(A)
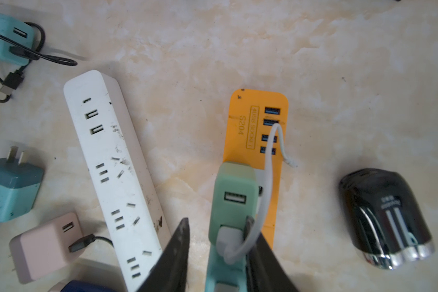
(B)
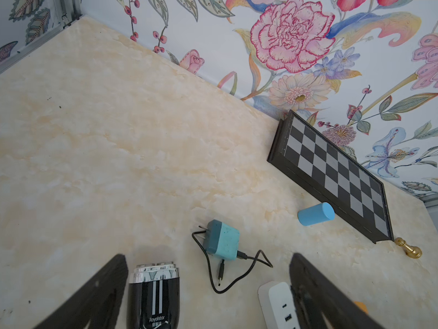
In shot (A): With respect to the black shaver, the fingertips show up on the left side of the frame.
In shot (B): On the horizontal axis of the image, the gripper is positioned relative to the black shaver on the right.
